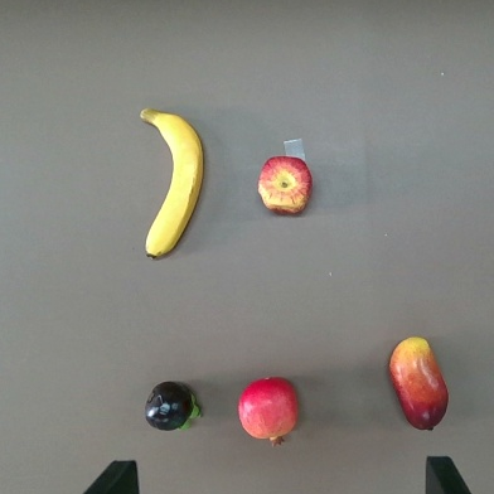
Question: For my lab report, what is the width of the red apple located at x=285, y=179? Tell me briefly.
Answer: Maybe 0.064 m.

